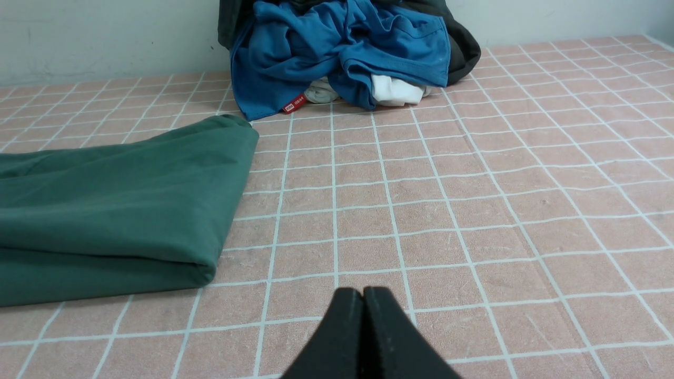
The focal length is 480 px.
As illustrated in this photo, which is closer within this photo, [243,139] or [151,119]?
[243,139]

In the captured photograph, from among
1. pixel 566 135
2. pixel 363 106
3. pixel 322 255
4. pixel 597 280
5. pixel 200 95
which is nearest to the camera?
pixel 597 280

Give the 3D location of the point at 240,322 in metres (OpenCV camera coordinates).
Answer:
(-0.071, 0.083, 0.320)

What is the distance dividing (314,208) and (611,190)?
25.4 centimetres

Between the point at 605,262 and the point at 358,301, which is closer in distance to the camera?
the point at 358,301

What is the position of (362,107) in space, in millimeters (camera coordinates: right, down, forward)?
(19, -113, 593)

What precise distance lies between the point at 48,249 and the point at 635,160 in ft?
1.63

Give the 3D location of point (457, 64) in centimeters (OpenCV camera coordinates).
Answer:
(14.1, -17.1, 61.0)

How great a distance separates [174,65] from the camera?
754mm

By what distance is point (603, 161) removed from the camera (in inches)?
17.60

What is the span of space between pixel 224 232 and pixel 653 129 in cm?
43.5

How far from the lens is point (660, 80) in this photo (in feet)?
1.92

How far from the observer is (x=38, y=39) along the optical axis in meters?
0.72

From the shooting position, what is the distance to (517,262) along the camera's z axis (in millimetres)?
346

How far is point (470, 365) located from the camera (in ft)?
0.92

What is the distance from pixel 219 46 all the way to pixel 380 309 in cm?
71.4

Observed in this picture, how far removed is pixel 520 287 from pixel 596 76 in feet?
1.34

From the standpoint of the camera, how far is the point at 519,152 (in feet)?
1.55

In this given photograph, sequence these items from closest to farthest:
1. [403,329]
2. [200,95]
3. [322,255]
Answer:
[403,329]
[322,255]
[200,95]

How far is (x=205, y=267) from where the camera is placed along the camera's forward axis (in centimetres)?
34.0

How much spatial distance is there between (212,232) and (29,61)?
0.60 meters

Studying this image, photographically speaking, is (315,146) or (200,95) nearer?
(315,146)

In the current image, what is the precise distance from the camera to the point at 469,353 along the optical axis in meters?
0.29
